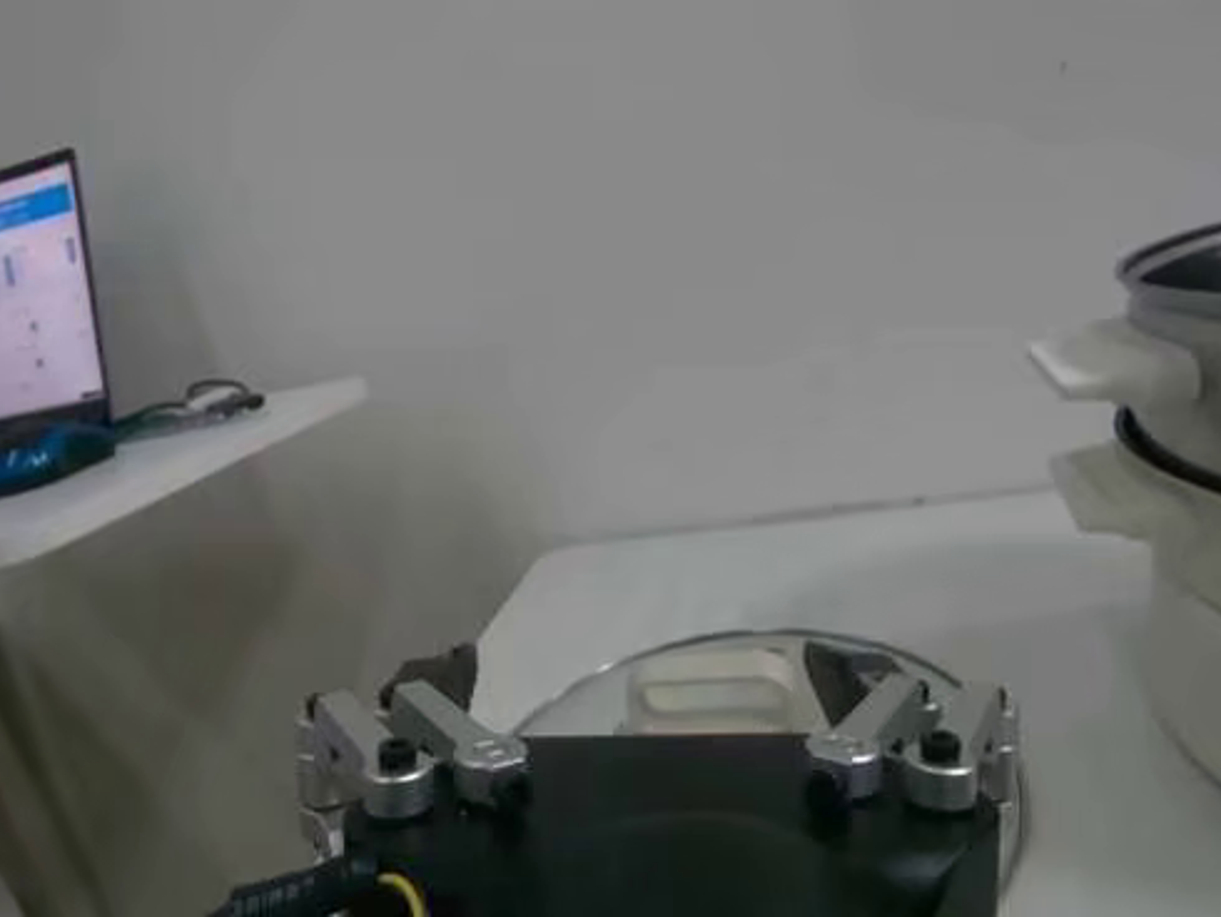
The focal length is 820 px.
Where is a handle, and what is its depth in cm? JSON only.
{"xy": [1105, 362], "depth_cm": 32.0}
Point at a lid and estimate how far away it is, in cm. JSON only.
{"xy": [746, 679], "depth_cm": 39.5}
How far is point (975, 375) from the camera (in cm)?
66.8
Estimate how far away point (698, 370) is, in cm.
72.3
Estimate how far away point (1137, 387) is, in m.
0.306
